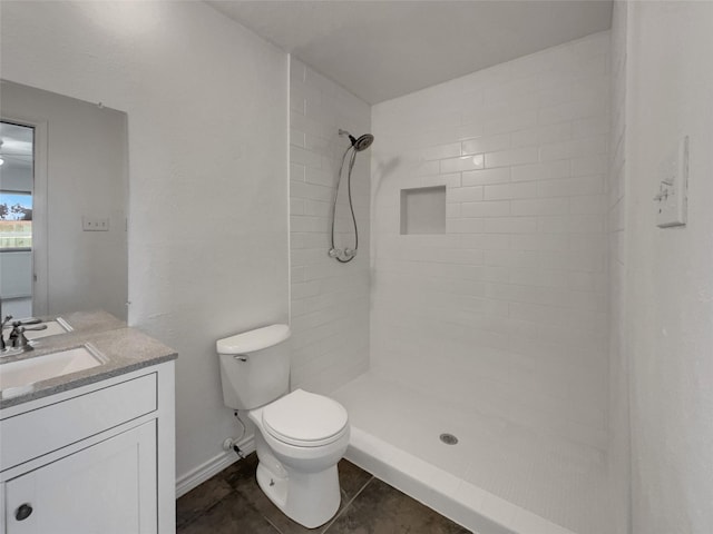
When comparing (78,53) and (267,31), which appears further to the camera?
(267,31)

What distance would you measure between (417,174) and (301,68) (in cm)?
108

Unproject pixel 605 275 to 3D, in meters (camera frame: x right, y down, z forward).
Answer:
(1.40, 0.05, 1.77)

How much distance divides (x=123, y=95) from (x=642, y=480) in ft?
7.04

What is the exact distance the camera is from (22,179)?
1.13 meters

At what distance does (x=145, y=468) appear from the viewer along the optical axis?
102 centimetres

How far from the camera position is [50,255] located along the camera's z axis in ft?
3.94

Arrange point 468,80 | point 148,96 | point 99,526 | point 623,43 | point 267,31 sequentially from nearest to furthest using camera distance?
point 99,526, point 623,43, point 148,96, point 267,31, point 468,80

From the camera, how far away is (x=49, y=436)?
84 centimetres

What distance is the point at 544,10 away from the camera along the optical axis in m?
1.57

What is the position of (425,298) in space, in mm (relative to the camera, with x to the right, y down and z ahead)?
(531, 246, 2438)

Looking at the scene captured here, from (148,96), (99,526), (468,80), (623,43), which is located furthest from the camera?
(468,80)

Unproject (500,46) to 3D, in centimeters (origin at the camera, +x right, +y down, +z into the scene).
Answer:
(85, -131, 186)

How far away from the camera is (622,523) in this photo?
109 centimetres

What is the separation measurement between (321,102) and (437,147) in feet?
2.92

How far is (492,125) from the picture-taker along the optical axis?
210 centimetres

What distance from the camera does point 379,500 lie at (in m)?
1.54

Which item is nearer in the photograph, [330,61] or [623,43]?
[623,43]

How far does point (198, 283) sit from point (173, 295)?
0.13m

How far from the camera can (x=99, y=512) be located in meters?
0.93

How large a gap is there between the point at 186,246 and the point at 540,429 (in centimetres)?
235

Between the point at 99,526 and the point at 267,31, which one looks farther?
the point at 267,31

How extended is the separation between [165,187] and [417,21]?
1.53 m
